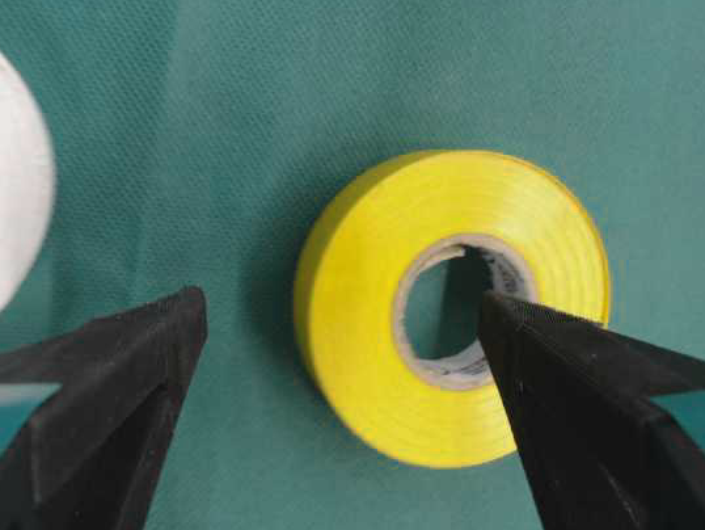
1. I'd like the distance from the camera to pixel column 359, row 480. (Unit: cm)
Somewhere near 20.9 cm.
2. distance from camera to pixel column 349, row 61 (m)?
Estimated at 0.195 m.
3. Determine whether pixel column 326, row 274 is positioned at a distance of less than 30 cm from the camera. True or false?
true
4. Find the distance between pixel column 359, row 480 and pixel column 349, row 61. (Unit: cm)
~10.3 cm
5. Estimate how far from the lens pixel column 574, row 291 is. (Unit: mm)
The depth is 193 mm.
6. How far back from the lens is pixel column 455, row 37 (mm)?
The depth is 202 mm.
